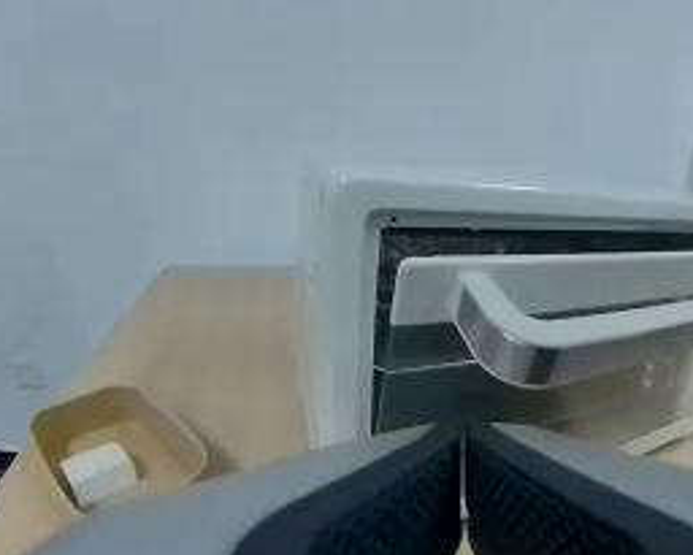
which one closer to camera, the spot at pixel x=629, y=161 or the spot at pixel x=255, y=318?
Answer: The spot at pixel x=255, y=318
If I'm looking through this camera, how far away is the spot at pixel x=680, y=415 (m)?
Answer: 0.317 metres
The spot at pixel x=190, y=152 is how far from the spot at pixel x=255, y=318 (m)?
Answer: 0.518 metres
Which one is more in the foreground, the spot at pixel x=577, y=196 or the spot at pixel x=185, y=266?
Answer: The spot at pixel x=577, y=196
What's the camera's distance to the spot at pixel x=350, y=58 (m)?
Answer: 0.968 metres
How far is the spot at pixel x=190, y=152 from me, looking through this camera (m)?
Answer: 0.989 metres
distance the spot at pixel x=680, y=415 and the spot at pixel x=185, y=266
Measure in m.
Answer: 0.976 metres
